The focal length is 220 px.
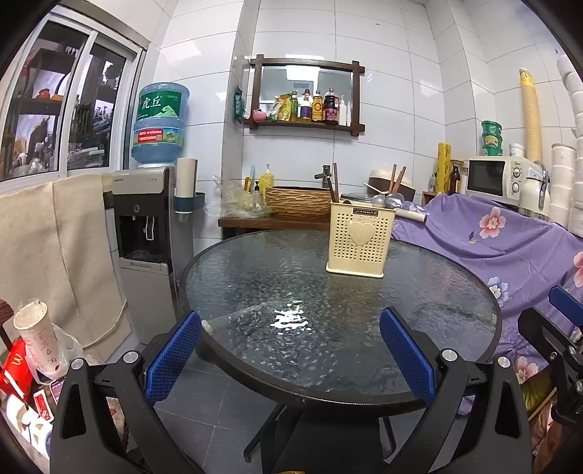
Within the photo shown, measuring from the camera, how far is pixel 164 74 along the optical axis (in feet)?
2.752

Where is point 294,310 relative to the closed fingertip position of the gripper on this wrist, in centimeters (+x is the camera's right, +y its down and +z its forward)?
(0.5, 6.9, 22.1)

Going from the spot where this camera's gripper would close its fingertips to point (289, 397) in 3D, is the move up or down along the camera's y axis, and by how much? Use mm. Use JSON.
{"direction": "down", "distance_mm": 121}

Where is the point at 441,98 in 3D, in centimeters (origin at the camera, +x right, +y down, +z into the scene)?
(116.3, -113.8, 115.7)

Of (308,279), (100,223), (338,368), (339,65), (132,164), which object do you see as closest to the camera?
(338,368)

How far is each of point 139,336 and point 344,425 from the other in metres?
1.244

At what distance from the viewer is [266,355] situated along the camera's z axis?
9.79 inches

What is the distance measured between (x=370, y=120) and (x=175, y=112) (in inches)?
46.81

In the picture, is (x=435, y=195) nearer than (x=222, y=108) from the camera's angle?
No

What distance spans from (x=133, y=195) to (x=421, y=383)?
3.412 ft

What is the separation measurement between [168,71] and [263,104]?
67.6 centimetres

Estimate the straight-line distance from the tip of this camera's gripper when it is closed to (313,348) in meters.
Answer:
0.169

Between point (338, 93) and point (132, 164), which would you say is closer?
point (132, 164)

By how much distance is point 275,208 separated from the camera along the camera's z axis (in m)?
1.101

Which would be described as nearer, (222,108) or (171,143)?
(171,143)

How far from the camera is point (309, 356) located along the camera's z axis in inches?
9.87

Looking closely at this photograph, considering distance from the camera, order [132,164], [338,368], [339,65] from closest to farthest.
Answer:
1. [338,368]
2. [132,164]
3. [339,65]

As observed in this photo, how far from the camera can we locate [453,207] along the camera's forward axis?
1.005 m

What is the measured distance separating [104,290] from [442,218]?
1737 millimetres

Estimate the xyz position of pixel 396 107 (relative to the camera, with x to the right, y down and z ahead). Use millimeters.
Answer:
(742, -972, 1224)

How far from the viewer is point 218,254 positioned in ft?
1.877

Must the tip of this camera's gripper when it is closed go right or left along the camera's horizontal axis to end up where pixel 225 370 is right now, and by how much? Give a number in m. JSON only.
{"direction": "left", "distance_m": 0.079}

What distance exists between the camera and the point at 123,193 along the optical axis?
2.479 feet

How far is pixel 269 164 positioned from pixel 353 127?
0.590 metres

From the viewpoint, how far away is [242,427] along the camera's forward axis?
2.144 feet

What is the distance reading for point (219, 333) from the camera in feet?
0.916

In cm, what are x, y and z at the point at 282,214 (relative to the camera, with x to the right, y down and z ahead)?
(-4.5, -15.0, 109.5)
